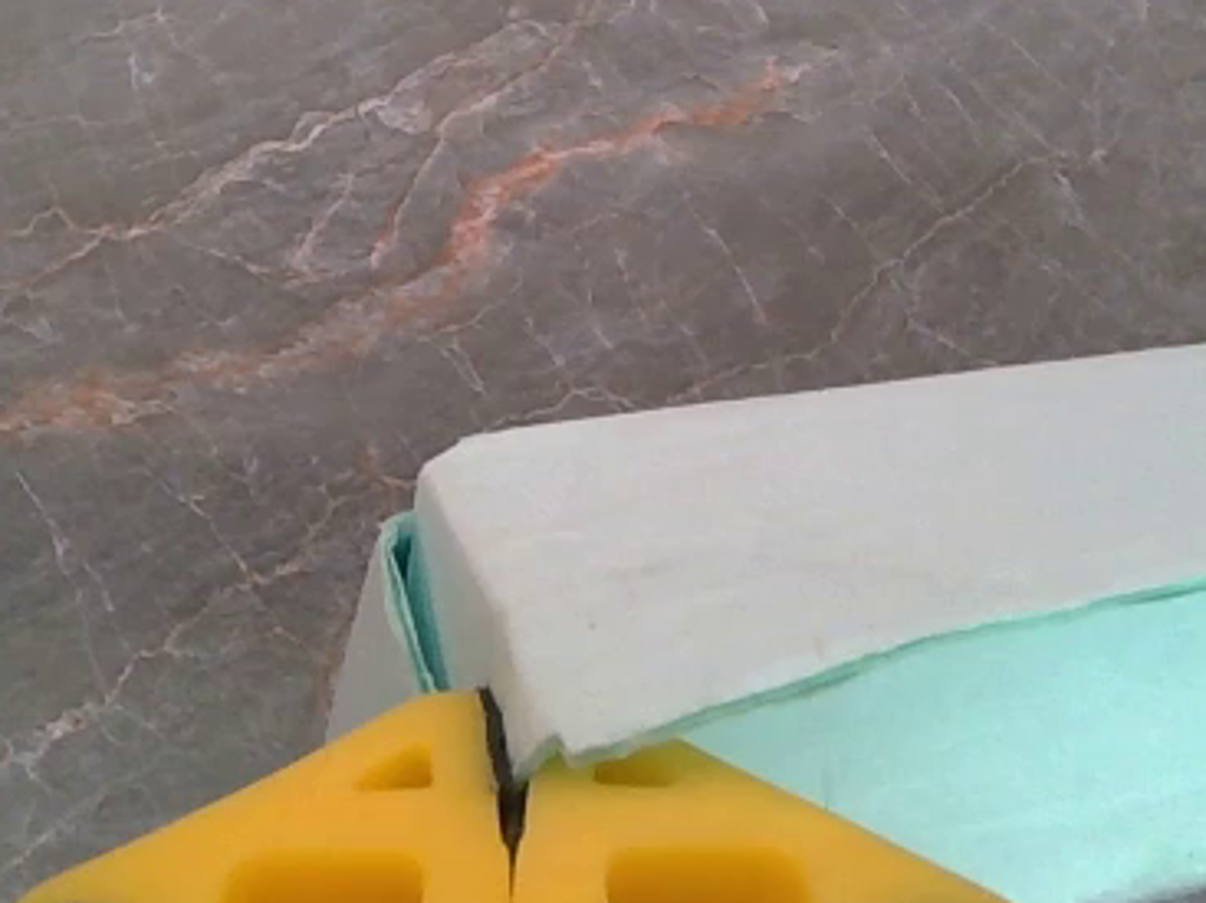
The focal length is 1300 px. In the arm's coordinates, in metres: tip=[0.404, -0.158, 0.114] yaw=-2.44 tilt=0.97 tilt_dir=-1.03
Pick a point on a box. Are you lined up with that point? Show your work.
Box: pixel (941, 527)
Spot straight below the gripper: (509, 776)
Error right in the picture ≈ 0.032 m
Error up in the picture ≈ 0.018 m
Picture right, in the arm's axes = (cos(yaw), sin(yaw)) = (cos(-2.44), sin(-2.44)) = (-0.764, -0.645)
Picture up, in the arm's axes = (-sin(yaw), cos(yaw)) = (0.645, -0.764)
Move = error right × picture right + error up × picture up = 0.032 × (-0.764, -0.645) + 0.018 × (0.645, -0.764) = (-0.013, -0.034) m
New position = tip + move = (0.404, -0.158) + (-0.013, -0.034) = (0.391, -0.192) m
Length of the move = √((-0.013)² + (-0.034)²) = 0.036 m
Lined up (within 0.02 m)? 0.036 ≥ 0.02, so no
